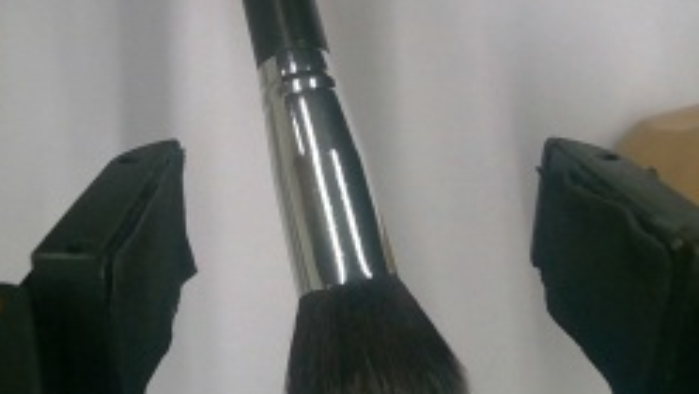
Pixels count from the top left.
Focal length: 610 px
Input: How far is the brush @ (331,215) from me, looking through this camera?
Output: about 120 mm
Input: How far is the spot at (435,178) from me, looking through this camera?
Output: about 242 mm
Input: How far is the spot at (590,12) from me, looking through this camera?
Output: about 259 mm
